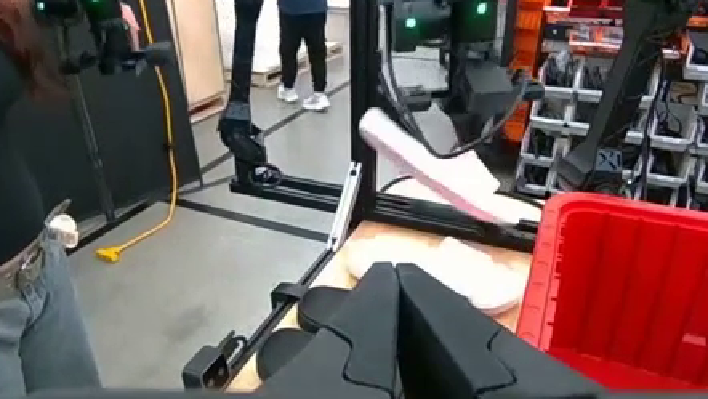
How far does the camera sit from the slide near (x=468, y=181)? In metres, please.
approximately 0.787 metres
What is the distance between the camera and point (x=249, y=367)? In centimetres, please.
approximately 60.9 centimetres
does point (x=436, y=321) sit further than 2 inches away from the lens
yes
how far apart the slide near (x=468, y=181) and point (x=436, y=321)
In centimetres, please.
approximately 72.9 centimetres
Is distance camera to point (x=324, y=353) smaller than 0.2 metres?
yes
